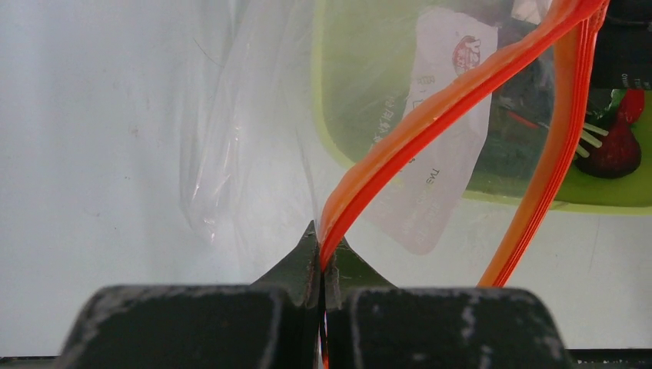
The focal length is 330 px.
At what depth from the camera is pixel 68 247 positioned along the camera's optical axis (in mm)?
329

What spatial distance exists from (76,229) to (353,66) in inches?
12.60

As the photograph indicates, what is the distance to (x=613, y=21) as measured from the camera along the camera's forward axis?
19.7 cm

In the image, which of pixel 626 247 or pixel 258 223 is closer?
pixel 258 223

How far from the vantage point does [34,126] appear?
31.2cm

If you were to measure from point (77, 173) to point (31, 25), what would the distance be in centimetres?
13.9

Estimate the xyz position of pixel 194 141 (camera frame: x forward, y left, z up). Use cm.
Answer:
(32.6, 13.3, 4.3)

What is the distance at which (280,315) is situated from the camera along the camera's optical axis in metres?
0.034

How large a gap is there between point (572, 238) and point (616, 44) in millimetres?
249

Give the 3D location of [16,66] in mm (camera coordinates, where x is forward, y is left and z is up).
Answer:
(305, 289, 110)

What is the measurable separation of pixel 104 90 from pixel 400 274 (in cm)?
35.1

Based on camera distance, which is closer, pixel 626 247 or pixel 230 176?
pixel 230 176

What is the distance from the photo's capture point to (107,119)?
31.7 cm

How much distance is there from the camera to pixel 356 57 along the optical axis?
0.325 meters

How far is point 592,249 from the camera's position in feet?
1.234

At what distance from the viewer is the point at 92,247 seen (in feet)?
1.086

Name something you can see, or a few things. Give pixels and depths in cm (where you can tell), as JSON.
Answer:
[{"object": "clear zip-top bag", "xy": [245, 147]}, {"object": "dark maroon ball", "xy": [614, 149], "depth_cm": 31.3}]
